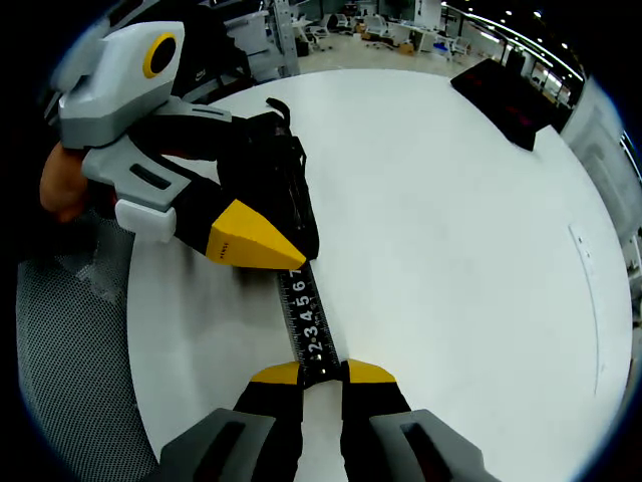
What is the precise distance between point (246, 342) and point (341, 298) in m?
0.074

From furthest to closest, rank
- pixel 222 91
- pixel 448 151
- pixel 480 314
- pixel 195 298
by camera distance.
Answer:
pixel 222 91, pixel 448 151, pixel 195 298, pixel 480 314

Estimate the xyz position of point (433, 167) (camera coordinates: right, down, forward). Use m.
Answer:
(0.113, -0.091, 0.182)

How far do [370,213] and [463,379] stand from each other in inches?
5.89

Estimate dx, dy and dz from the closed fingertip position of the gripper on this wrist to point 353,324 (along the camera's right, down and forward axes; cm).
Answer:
(1.6, -1.7, 0.9)

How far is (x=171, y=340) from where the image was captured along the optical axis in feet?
0.446

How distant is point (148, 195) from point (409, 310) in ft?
0.559

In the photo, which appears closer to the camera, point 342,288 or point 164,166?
point 164,166

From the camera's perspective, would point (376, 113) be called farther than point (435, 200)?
Yes

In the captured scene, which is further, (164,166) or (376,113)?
(376,113)

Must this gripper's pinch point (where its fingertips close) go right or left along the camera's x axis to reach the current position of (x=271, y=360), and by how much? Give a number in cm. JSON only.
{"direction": "left", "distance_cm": 3.9}

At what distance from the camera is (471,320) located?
0.126 metres

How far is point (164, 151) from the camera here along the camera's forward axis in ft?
0.374

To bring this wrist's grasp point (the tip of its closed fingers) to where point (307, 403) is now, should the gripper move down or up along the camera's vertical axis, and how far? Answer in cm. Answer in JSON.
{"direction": "down", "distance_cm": 3.5}

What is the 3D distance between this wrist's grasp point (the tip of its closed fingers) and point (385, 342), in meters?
0.038

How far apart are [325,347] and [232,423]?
68mm

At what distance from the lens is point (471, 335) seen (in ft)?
0.399

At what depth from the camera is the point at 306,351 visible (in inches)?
4.15

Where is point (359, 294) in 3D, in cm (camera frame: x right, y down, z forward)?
(2.5, 2.6, 14.2)

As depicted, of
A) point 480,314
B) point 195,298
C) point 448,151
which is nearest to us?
point 480,314

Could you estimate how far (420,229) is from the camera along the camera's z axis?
0.157 metres

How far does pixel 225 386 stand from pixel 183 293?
0.277 ft

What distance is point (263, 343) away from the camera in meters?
0.134

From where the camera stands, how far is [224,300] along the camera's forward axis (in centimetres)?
14.8

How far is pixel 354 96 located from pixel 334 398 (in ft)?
1.151

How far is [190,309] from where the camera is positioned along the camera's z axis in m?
0.146

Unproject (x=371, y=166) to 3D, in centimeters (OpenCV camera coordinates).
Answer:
(4.6, -8.5, 18.5)
